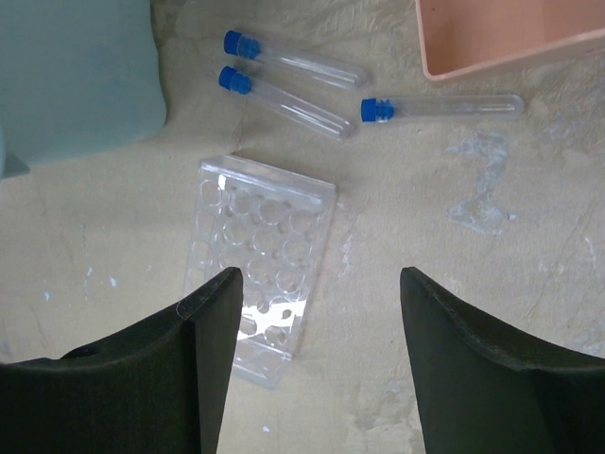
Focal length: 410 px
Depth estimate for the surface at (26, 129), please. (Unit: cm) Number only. 17.0
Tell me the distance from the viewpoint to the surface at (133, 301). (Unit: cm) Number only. 32.3
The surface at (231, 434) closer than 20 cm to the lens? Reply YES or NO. NO
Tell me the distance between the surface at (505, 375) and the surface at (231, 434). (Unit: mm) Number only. 318
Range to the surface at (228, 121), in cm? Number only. 26.3
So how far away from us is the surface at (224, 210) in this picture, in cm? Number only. 28.0
